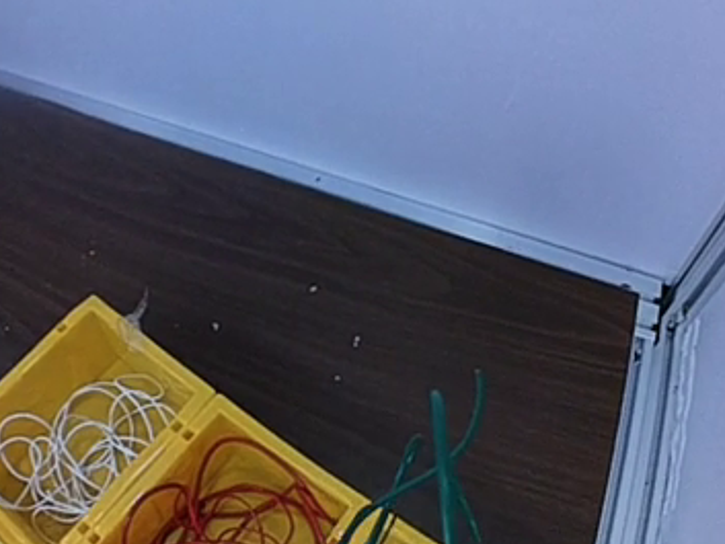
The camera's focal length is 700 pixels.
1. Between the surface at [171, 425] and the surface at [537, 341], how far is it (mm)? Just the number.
296
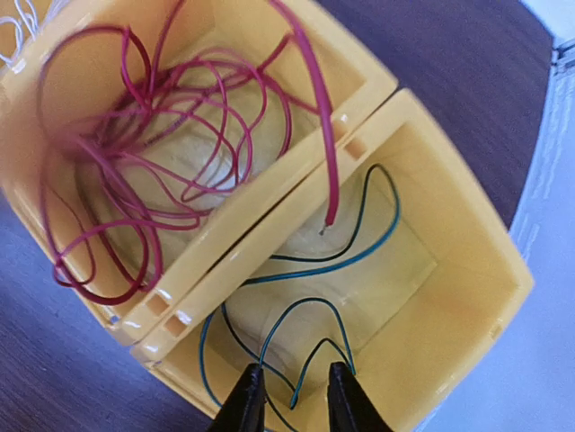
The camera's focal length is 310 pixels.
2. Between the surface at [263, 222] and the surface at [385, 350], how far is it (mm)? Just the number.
124
